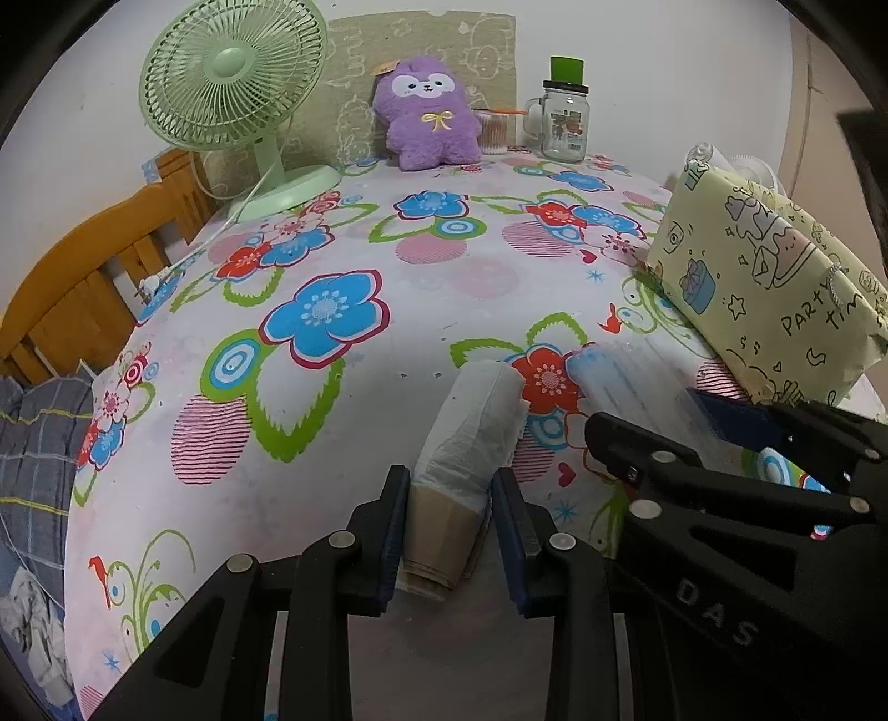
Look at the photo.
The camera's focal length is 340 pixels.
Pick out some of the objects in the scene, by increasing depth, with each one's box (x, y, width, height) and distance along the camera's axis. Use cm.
1. white cloth: [412, 360, 117, 154], 12.1 cm
2. purple plush toy: [373, 56, 108, 115], 35.4 cm
3. glass mason jar mug: [523, 80, 67, 82], 36.7 cm
4. cotton swab container: [475, 110, 35, 44], 43.9 cm

